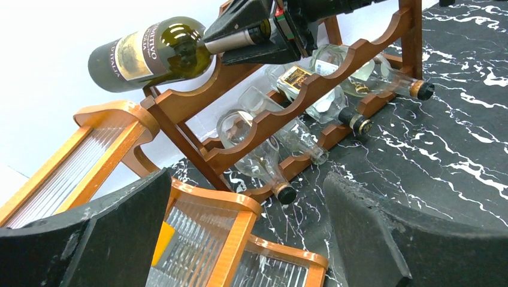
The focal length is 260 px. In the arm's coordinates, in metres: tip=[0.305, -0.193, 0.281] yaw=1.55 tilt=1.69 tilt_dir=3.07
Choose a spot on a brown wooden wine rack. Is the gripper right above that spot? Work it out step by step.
Brown wooden wine rack: at (174, 106)
Going straight down, the gripper lands: below the image
Gap right in the image ≈ -0.101 m
Gap up in the image ≈ 0.156 m
Image right, in the arm's axes = (cos(yaw), sin(yaw)) = (cos(1.55), sin(1.55)) = (0.021, 1.000)
Image up, in the arm's axes = (-sin(yaw), cos(yaw)) = (-1.000, 0.021)
Move = gap right × image right + gap up × image up = -0.101 × (0.021, 1.000) + 0.156 × (-1.000, 0.021) = (-0.158, -0.098) m
Target = tip + move = (0.305, -0.193) + (-0.158, -0.098) = (0.147, -0.291) m
Length of the move = √((-0.158)² + (-0.098)²) = 0.186 m
Lined up (within 0.02 m)? 0.186 ≥ 0.02, so no
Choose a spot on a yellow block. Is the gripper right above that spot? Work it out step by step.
Yellow block: at (166, 233)
Going straight down, the gripper lands: below the image
Gap right in the image ≈ -0.139 m
Gap up in the image ≈ 0.044 m
Image right, in the arm's axes = (cos(yaw), sin(yaw)) = (cos(1.55), sin(1.55)) = (0.021, 1.000)
Image up, in the arm's axes = (-sin(yaw), cos(yaw)) = (-1.000, 0.021)
Move = gap right × image right + gap up × image up = -0.139 × (0.021, 1.000) + 0.044 × (-1.000, 0.021) = (-0.047, -0.138) m
Target = tip + move = (0.305, -0.193) + (-0.047, -0.138) = (0.258, -0.331) m
Length of the move = √((-0.047)² + (-0.138)²) = 0.146 m
Lined up (within 0.02 m)? 0.146 ≥ 0.02, so no
